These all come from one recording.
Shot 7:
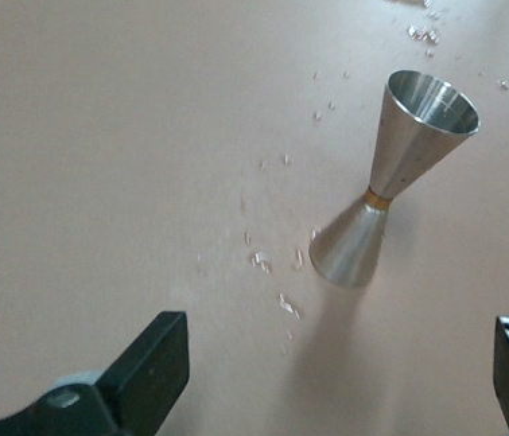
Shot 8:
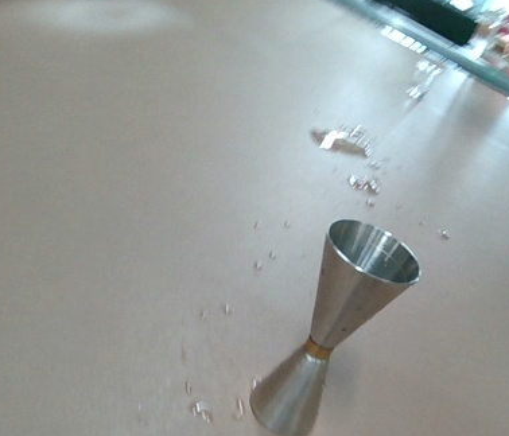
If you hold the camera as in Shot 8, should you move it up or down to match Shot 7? down
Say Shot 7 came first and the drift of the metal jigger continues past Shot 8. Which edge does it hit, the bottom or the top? the bottom
